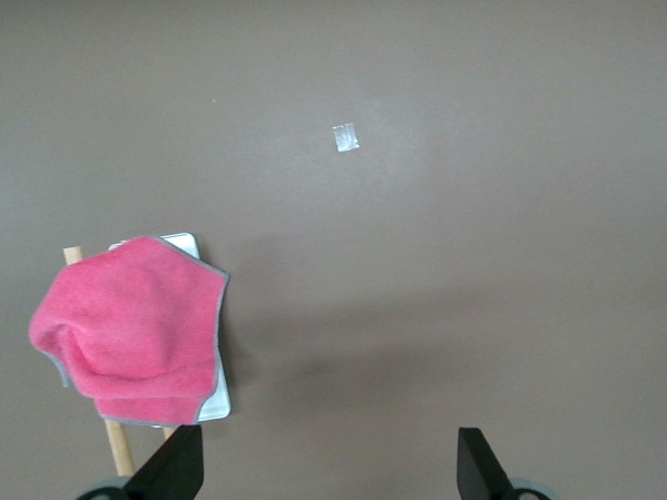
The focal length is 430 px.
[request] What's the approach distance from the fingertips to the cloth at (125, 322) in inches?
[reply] 9.8
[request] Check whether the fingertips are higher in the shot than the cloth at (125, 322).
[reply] no
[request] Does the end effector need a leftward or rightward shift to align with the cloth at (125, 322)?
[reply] left
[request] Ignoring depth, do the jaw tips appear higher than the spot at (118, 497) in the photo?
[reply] yes
